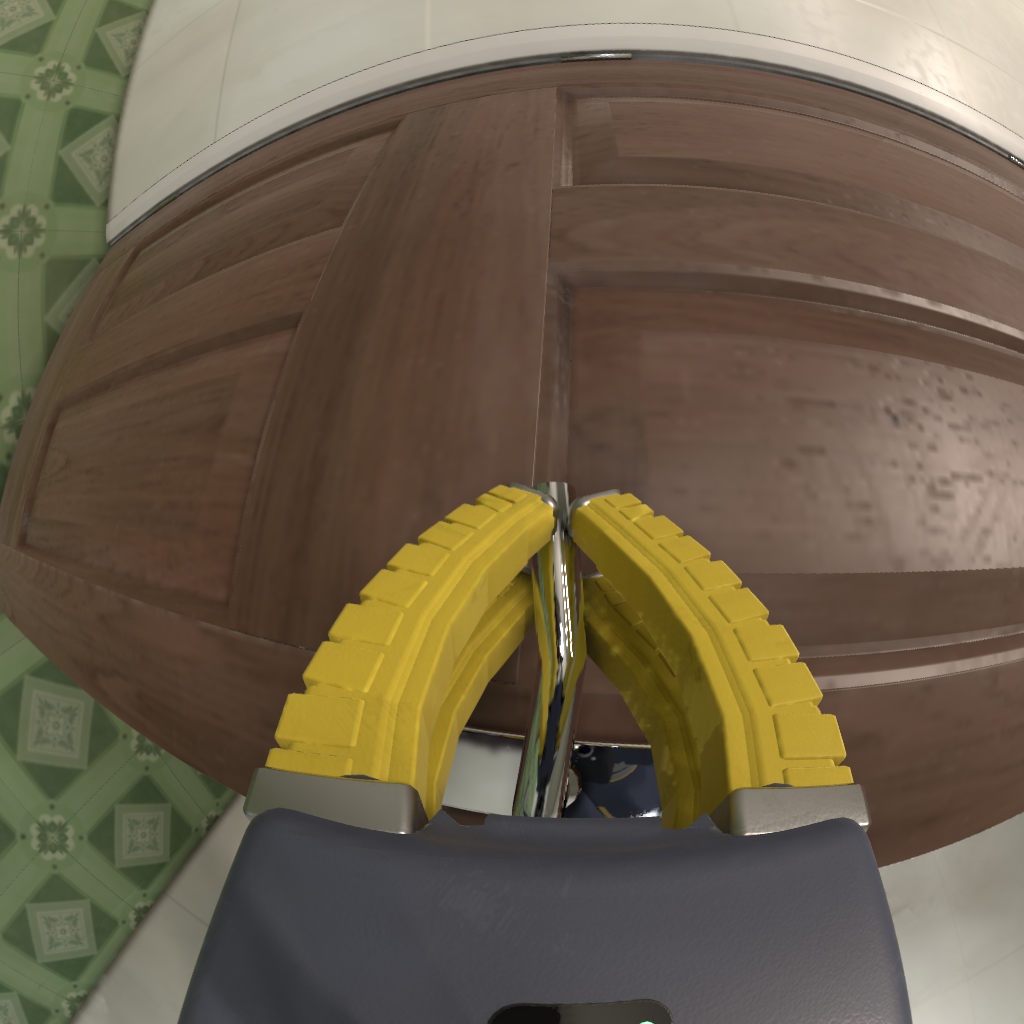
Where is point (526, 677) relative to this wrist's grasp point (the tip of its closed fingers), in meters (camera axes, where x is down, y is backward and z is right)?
(0.060, -0.042, -0.009)

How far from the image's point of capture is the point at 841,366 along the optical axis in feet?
0.634

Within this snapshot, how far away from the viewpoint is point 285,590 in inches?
8.77

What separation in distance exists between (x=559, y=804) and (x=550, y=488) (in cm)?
10.1

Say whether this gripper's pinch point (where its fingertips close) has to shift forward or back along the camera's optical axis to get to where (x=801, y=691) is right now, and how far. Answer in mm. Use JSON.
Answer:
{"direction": "back", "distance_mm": 81}

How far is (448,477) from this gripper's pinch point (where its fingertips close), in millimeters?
93

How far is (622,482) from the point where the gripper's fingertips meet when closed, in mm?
77

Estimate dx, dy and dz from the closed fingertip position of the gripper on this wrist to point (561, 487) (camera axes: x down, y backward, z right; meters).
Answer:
(-0.021, 0.003, 0.001)

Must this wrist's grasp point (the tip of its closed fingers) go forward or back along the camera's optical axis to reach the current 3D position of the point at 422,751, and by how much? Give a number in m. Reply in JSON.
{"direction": "back", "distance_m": 0.081}

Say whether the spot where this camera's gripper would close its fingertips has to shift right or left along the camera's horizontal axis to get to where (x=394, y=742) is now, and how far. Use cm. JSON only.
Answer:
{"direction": "left", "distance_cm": 3.4}

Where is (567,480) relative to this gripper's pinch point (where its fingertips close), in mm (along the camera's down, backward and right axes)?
(-29, -72, 12)

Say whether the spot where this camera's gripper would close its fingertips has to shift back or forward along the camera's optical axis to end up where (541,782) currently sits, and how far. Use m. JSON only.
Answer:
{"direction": "back", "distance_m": 0.032}

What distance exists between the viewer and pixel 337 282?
284 millimetres

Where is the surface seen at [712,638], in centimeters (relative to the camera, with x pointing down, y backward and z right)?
(2.6, -8.1, 4.0)

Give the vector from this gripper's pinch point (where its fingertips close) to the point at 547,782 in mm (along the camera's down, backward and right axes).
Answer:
(67, 32, -5)

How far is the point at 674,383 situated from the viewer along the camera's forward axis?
0.693 ft

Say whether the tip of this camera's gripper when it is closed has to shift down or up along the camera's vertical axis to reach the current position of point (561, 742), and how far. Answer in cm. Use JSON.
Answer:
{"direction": "down", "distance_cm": 5.4}

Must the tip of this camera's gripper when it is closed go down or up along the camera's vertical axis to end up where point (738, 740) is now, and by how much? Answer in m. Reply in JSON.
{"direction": "down", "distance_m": 0.024}
